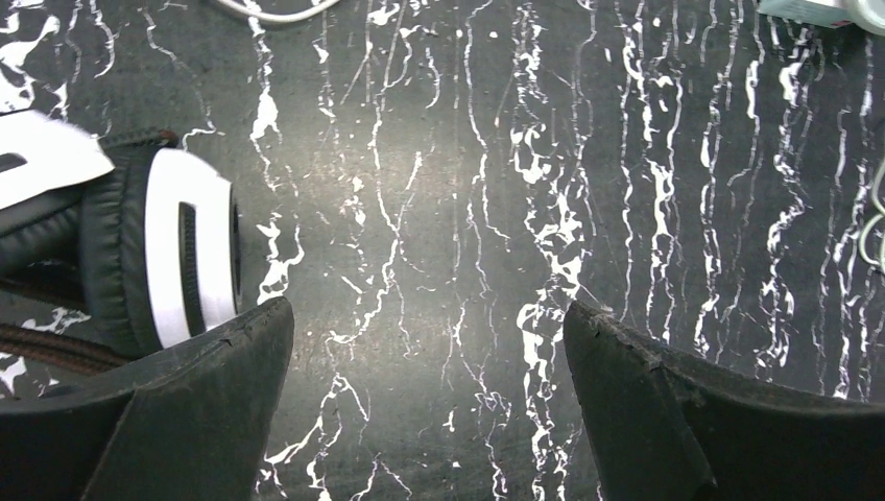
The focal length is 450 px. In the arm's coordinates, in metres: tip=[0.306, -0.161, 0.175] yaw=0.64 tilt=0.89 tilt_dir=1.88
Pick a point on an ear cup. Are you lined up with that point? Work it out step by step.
Ear cup: at (112, 208)
Where the gripper would land if lowered straight down: (341, 269)
Offset right in the image ≈ -0.103 m
Offset up in the image ≈ 0.034 m
Image right, in the arm's axes = (cos(yaw), sin(yaw)) = (cos(0.64), sin(0.64)) = (0.802, 0.597)
Image up, in the arm's axes = (-sin(yaw), cos(yaw)) = (-0.597, 0.802)
Move = offset right * image right + offset up * image up = -0.103 * (0.802, 0.597) + 0.034 * (-0.597, 0.802) = (-0.103, -0.034) m
New position = tip + move = (0.306, -0.161) + (-0.103, -0.034) = (0.203, -0.195) m
Length of the move = sqrt((-0.103)^2 + (-0.034)^2) = 0.108 m
Lined up (within 0.02 m)? 0.108 >= 0.02, so no
